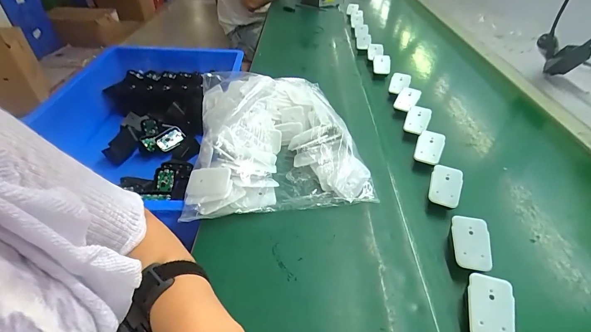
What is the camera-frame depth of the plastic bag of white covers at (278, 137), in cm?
56.7
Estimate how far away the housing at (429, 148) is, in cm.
54.4
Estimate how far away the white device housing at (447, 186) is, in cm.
47.3
